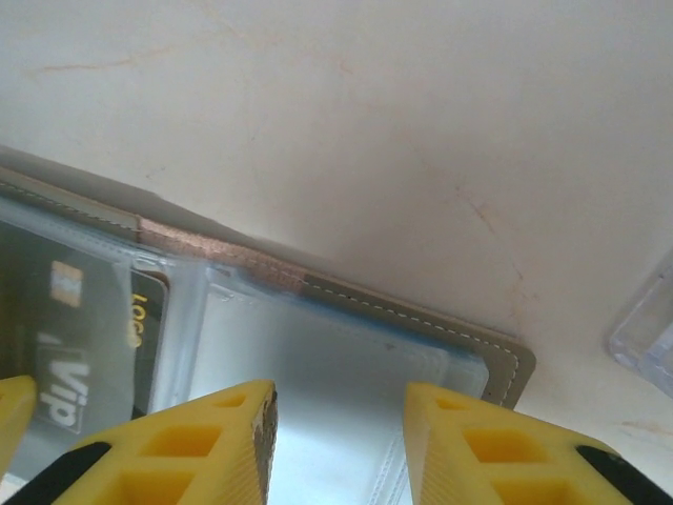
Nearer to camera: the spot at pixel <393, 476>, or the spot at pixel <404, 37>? The spot at pixel <404, 37>.
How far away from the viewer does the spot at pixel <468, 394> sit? ~10.4 cm.
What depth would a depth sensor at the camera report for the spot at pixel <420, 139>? ~9.5 cm.
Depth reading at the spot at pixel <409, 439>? ~8.9 cm.
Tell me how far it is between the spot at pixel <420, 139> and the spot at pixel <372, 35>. ~2.5 cm.
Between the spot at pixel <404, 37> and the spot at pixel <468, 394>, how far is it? ~8.6 cm.
